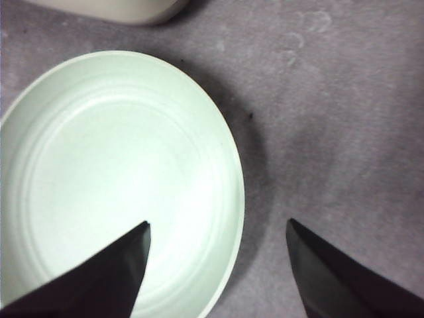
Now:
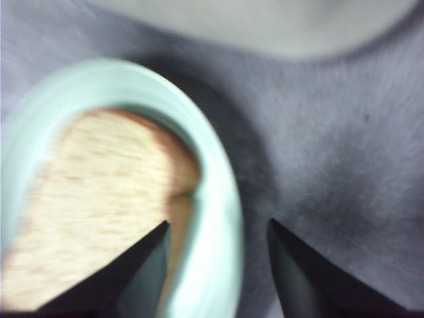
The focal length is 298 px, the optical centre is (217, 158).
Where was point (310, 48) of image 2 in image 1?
[136, 12]
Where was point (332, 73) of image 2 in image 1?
[163, 33]
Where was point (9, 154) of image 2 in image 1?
out of view
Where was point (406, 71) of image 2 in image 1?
[203, 29]
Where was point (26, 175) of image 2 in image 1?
out of view
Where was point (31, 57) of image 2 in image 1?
out of view
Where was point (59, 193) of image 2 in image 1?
out of view
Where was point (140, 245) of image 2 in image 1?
on the gripper
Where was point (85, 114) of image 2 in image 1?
out of view
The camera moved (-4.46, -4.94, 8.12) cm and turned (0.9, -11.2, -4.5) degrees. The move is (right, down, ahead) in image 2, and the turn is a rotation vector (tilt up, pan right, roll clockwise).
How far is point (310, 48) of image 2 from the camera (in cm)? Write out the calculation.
In image 1: (136, 12)
Lens distortion: small
Corrected for the turn = (136, 12) rotated by (-0.9, 11.2, 4.5) degrees = (207, 18)
Shift in x = 207 − 310 = -103 px
Pixels from centre = 207 − 217 = -10 px
Depth = (focal length × move right − pixels from centre × move ahead) / shift = (298 × (-4.46) − (-10) × 8.12) / (-103) = (-1329.08 − (-81.2)) / (-103) = -1247.88 / (-103) = 12.1 cm
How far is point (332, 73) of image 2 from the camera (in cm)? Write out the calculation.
In image 1: (163, 33)
Lens distortion: small
Corrected for the turn = (163, 33) rotated by (-0.9, 11.2, 4.5) degrees = (231, 39)
Shift in x = 231 − 332 = -101 px
Pixels from centre = 231 − 217 = 14 px
Depth = (focal length × move right − pixels from centre × move ahead) / shift = (298 × (-4.46) − 14 × 8.12) / (-101) = (-1329.08 − 113.68) / (-101) = -1442.76 / (-101) = 14.3 cm
